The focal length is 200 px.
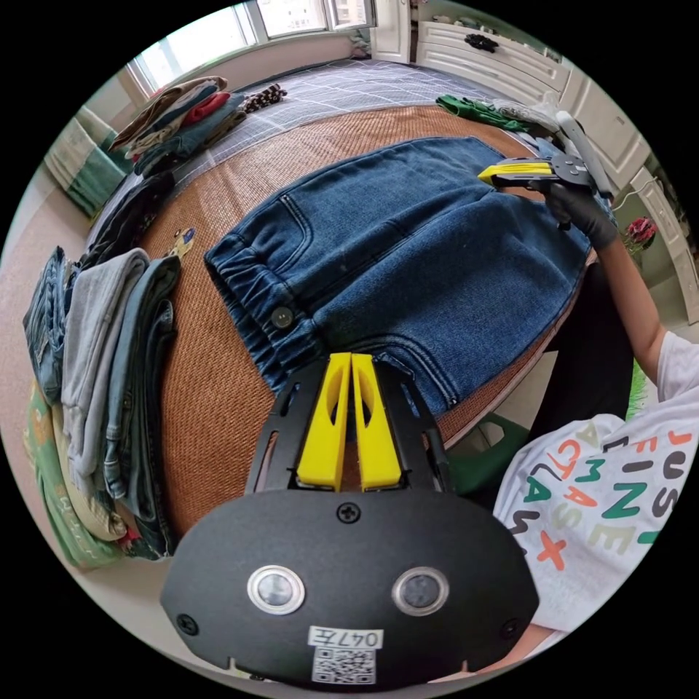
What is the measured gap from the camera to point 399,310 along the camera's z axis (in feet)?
0.781

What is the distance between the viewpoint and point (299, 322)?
0.766 ft

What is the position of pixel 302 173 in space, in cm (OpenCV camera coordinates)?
(-10.8, -39.2, 33.0)

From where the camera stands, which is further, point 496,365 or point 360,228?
point 360,228

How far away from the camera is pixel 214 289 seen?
0.278 metres

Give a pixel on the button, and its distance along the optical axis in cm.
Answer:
(281, 317), 23.0 cm

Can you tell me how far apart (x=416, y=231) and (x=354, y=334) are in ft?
0.567

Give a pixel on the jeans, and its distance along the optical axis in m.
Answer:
(408, 247), 0.228 m

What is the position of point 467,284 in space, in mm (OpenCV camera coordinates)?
(158, -98, 246)

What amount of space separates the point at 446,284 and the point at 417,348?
9.9cm

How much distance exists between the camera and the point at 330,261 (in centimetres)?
23.3

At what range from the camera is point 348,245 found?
23.9 cm

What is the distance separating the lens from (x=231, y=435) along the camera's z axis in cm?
23.5

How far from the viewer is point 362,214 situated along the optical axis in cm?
28.1

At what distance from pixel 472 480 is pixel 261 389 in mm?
614

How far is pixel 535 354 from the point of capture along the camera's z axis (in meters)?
0.268

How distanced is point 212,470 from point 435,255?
429mm

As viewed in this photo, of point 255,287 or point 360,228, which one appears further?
point 360,228
